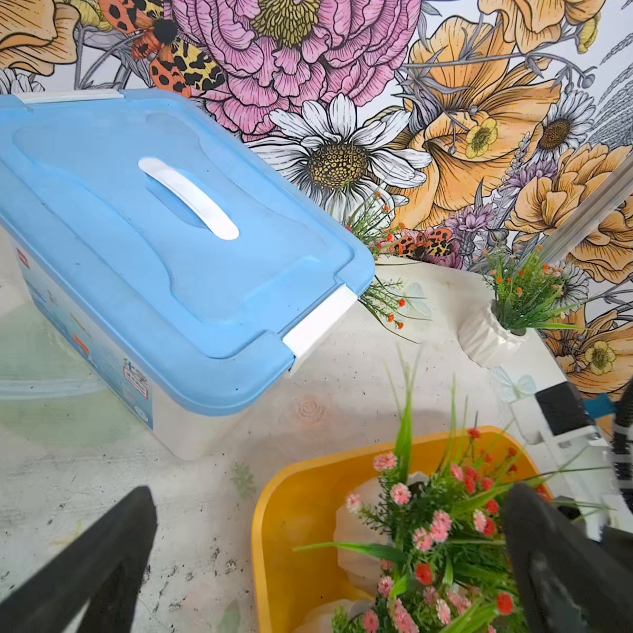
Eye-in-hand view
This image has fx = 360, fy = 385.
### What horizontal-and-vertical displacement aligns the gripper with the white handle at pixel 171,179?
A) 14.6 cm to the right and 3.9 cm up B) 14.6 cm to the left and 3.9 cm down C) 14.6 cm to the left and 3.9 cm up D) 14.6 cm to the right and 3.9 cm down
C

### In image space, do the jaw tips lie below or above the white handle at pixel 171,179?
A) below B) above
A

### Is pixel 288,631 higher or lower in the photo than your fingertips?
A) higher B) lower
B

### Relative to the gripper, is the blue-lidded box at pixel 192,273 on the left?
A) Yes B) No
A

